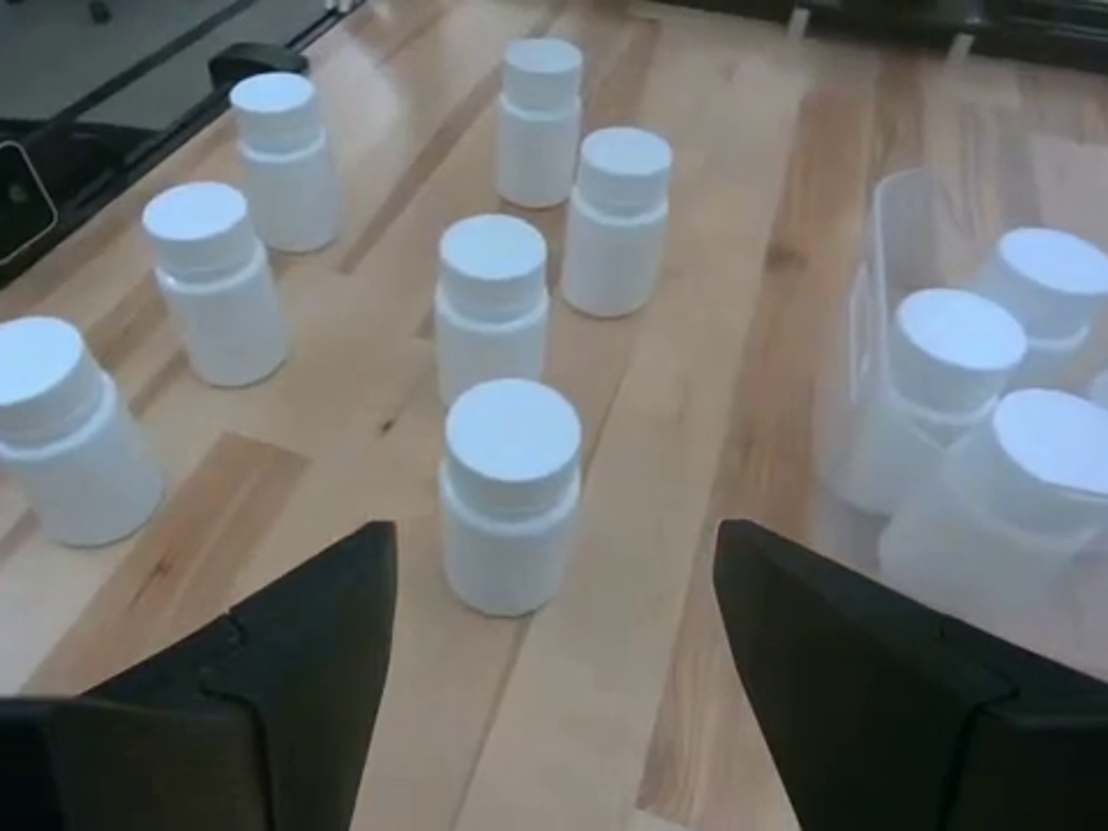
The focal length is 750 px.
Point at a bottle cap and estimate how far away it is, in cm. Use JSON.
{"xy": [513, 428], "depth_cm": 19.6}
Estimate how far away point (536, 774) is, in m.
0.207
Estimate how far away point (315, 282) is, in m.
0.343
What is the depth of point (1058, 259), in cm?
24.1
